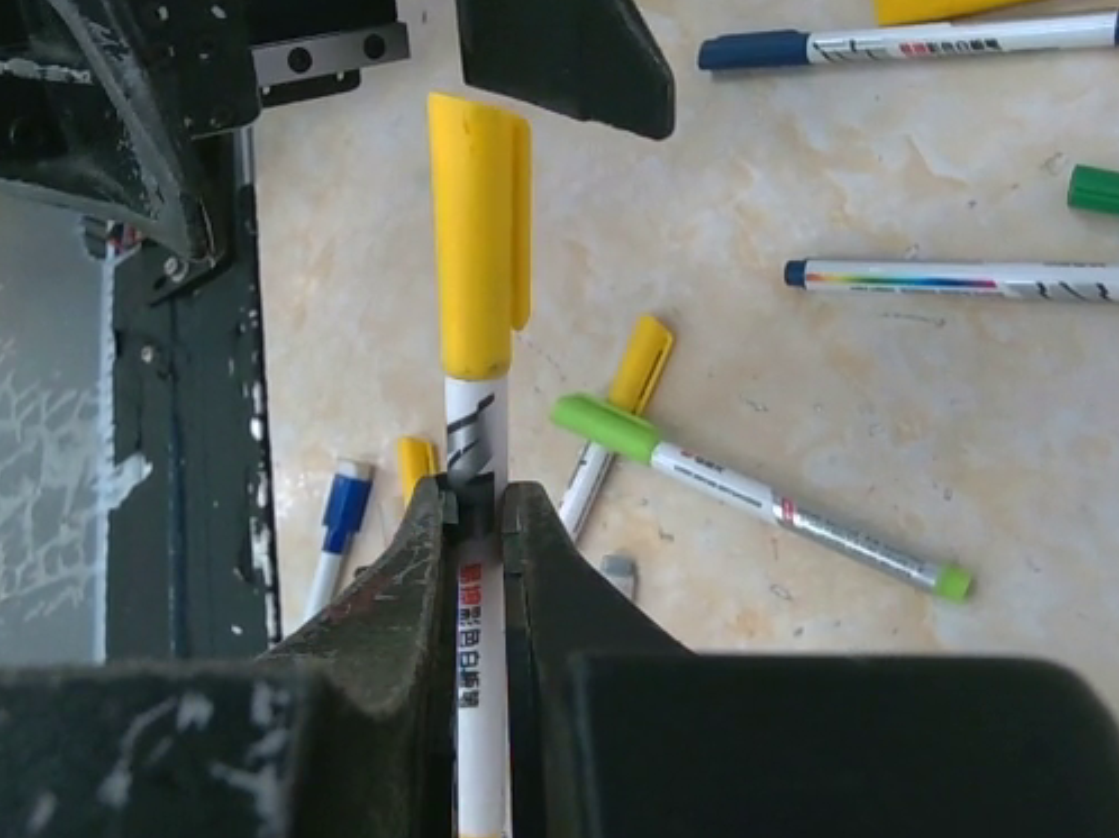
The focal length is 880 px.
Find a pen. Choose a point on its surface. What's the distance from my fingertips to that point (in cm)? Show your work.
Where the fingertips would meet: at (496, 497), depth ≈ 14.9 cm
Pen: at (580, 414), depth ≈ 30.8 cm
Forward = object depth − fingertip depth = 30.8 − 14.9 = 15.9 cm
Right of the fingertips ≈ 2.5 cm
Down from the fingertips ≈ -0.7 cm
Distance = √(forward² + right² + down²) = √(15.9² + 2.5² + (-0.7)²) = 16.1 cm
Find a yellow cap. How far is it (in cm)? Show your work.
Position in the image: (477, 140)
Edge pixels: (479, 104), (479, 380)
Apparent size = 380 − 104 = 276 px
True size ≈ 4.0 cm
Distance from the camera = focal length × true size / apparent size = 880 × 4.0 / 276 = 12.8 cm
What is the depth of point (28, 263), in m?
0.599
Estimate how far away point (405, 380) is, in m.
0.387
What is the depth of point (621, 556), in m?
0.305
